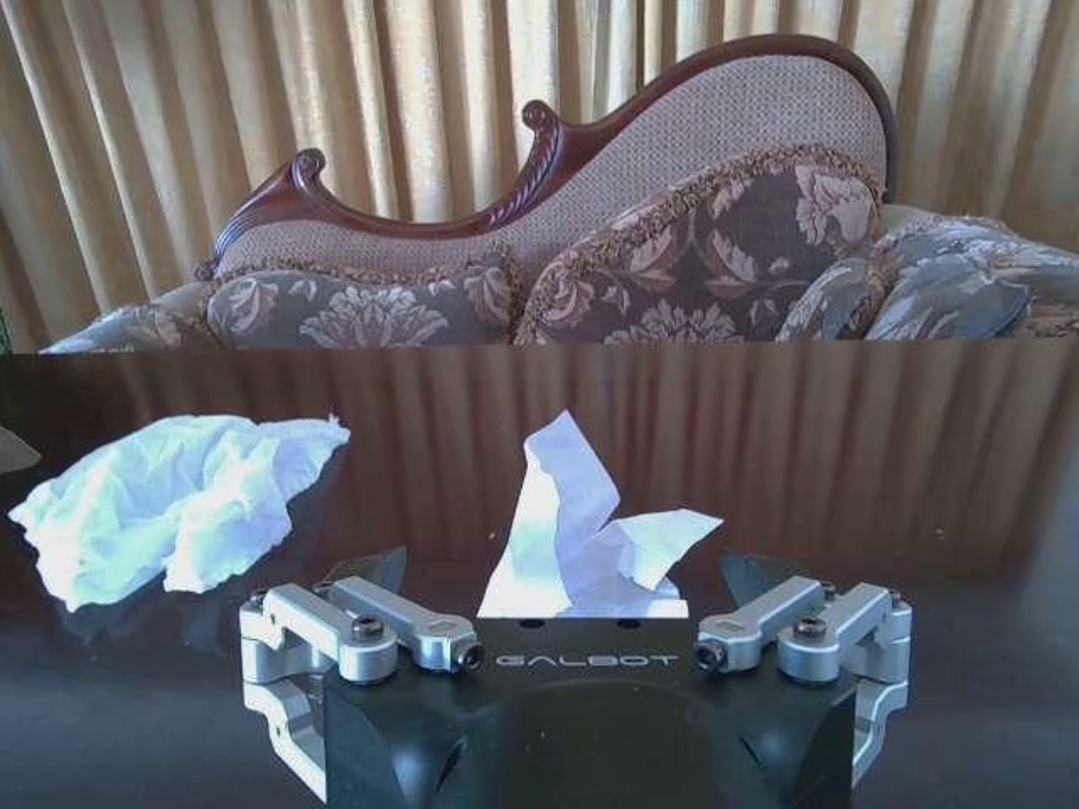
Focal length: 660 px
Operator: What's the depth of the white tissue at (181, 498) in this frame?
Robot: 26.8 centimetres.
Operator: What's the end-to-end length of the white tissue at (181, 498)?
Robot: 14.5 centimetres.
